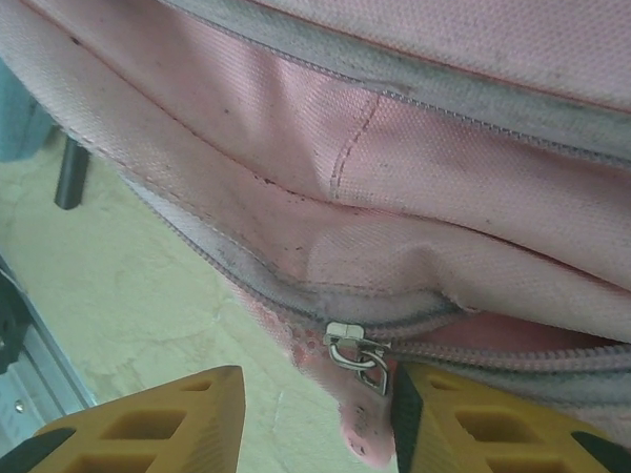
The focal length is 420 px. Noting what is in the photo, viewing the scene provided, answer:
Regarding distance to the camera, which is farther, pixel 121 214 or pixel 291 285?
pixel 121 214

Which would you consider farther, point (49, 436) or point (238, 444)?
point (238, 444)

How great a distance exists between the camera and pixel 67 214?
25.1 centimetres

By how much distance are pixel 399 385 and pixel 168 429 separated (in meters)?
0.047

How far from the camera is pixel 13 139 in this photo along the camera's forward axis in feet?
0.739

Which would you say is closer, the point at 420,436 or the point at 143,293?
the point at 420,436

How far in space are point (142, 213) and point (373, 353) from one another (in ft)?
0.545

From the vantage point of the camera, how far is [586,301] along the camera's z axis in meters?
0.064

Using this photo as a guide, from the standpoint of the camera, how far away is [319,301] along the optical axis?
80 millimetres

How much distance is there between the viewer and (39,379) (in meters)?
0.297

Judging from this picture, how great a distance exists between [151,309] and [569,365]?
19.6cm

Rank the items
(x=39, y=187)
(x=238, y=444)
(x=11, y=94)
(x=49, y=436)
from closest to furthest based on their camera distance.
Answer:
(x=49, y=436), (x=238, y=444), (x=11, y=94), (x=39, y=187)

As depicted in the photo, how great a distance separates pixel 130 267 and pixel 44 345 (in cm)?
12.5

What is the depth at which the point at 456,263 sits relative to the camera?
0.071 m

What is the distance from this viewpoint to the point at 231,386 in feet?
0.273

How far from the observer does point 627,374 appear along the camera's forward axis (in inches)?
2.63

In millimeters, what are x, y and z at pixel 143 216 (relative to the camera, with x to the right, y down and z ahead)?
(-88, -10, 212)

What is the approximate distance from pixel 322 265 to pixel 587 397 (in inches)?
2.02

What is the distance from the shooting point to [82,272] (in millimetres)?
250

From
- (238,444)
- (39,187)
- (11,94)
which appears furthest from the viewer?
(39,187)

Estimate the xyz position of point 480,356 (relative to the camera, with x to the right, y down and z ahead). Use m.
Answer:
(0.032, 0.023, 0.079)

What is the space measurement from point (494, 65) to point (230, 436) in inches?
3.14

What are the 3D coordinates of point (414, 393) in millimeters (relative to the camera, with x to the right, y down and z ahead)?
(19, 30, 78)
